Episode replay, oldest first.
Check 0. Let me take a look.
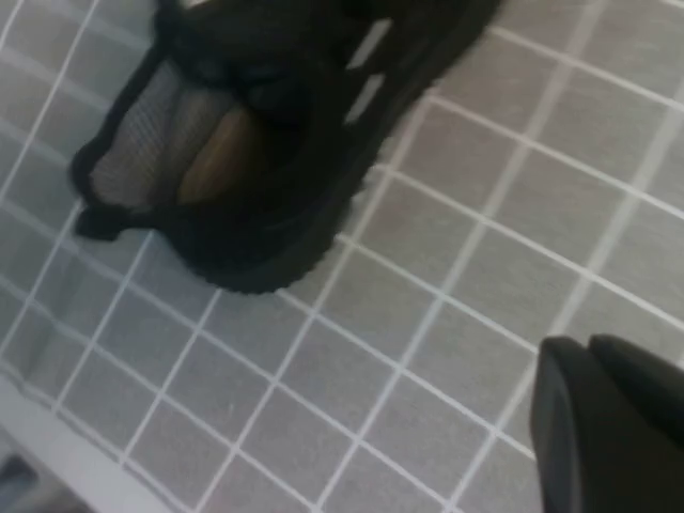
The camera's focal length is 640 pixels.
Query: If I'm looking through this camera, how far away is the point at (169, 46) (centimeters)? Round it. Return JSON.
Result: {"estimate_cm": 33}
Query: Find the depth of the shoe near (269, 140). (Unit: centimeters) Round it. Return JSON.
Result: {"estimate_cm": 31}
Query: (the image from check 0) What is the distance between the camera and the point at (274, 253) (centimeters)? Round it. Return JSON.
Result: {"estimate_cm": 30}
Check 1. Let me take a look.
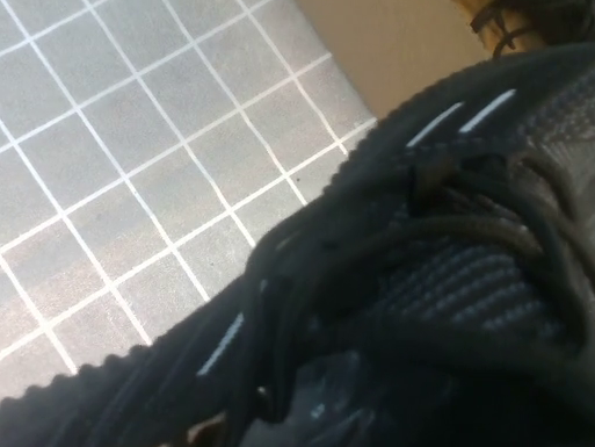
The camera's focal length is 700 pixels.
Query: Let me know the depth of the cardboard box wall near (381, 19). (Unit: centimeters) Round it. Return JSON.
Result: {"estimate_cm": 36}
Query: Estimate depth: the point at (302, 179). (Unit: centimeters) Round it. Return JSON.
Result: {"estimate_cm": 41}
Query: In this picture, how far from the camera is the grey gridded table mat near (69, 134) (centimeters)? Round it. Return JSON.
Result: {"estimate_cm": 39}
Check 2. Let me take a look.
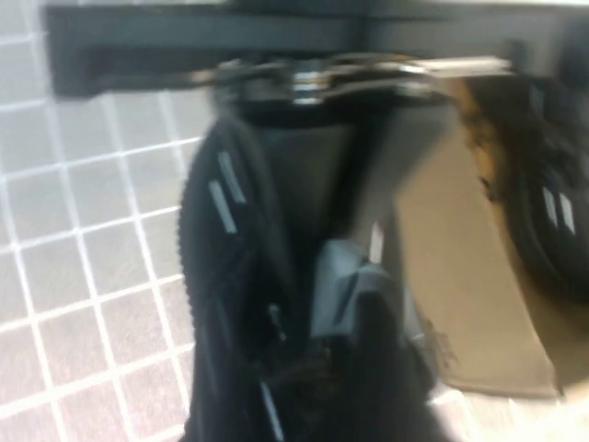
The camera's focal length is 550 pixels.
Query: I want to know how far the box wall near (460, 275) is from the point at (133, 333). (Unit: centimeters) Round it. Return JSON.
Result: {"estimate_cm": 22}
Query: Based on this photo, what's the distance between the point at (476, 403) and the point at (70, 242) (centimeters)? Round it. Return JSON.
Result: {"estimate_cm": 32}
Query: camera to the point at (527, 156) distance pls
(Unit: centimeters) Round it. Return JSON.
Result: {"estimate_cm": 43}
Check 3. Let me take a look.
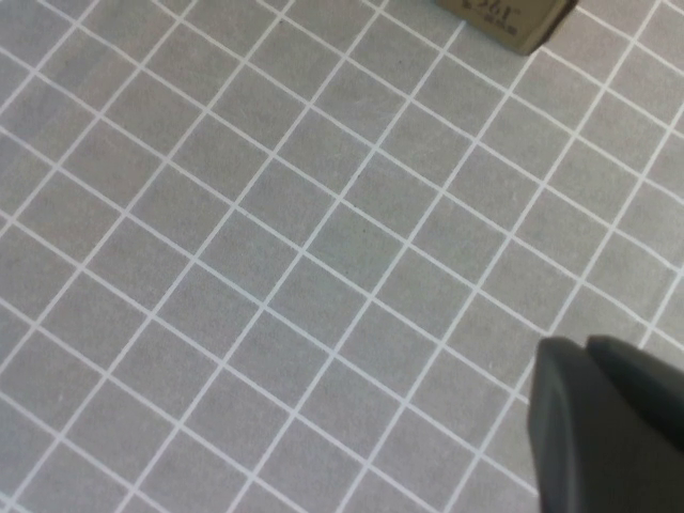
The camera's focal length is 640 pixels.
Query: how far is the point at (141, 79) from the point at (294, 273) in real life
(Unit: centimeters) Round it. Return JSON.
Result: {"estimate_cm": 15}
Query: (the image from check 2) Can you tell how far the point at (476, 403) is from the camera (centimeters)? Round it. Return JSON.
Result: {"estimate_cm": 42}
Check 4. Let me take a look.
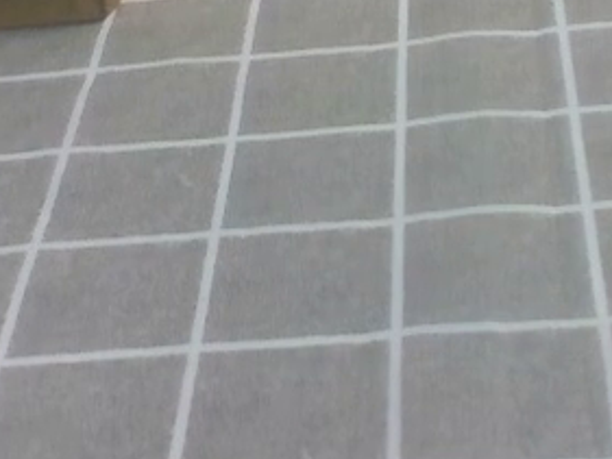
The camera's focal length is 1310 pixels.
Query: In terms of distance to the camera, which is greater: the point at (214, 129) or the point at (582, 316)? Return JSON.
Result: {"estimate": "point at (214, 129)"}
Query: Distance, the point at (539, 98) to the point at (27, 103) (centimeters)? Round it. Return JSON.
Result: {"estimate_cm": 15}
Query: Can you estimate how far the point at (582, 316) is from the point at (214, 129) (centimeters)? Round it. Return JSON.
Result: {"estimate_cm": 13}
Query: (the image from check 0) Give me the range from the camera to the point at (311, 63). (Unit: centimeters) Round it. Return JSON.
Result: {"estimate_cm": 29}
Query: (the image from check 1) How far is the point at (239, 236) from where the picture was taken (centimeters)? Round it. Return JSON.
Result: {"estimate_cm": 40}
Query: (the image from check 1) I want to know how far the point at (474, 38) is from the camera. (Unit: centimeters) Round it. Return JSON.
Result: {"estimate_cm": 31}
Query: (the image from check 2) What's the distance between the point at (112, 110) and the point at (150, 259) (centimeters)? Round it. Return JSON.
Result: {"estimate_cm": 11}
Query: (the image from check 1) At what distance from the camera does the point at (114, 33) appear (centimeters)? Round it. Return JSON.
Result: {"estimate_cm": 41}
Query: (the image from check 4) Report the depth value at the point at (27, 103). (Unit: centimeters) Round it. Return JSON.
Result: {"estimate_cm": 40}
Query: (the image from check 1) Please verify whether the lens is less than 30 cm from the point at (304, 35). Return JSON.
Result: {"estimate": false}
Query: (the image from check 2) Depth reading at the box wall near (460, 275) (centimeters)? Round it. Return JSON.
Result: {"estimate_cm": 36}
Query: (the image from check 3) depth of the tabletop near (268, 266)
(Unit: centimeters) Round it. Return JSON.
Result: {"estimate_cm": 37}
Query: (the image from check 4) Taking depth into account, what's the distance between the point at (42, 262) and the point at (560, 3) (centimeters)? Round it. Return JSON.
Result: {"estimate_cm": 17}
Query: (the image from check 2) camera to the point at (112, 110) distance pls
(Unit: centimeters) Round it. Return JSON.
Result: {"estimate_cm": 40}
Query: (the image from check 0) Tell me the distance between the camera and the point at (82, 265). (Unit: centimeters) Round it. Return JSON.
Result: {"estimate_cm": 35}
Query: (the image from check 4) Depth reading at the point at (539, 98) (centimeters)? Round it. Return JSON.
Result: {"estimate_cm": 36}
